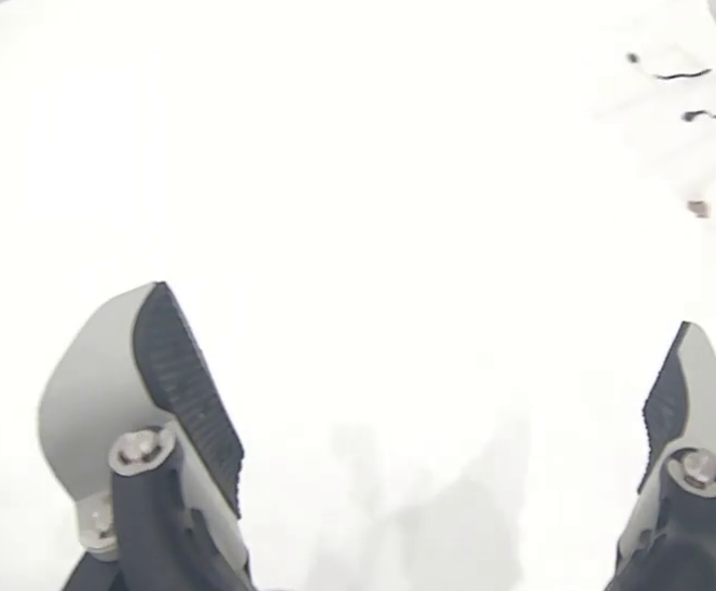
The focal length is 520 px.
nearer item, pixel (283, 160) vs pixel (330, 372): Pixel (330, 372)
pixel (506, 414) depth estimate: 9 inches
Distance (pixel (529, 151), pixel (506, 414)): 6 inches
